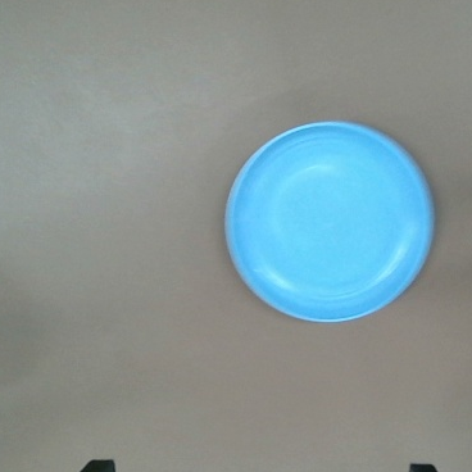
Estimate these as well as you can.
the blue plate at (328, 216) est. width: 8.1 in
